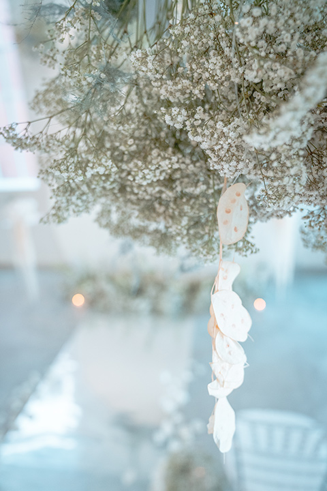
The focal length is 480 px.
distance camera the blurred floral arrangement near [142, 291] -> 3.89m
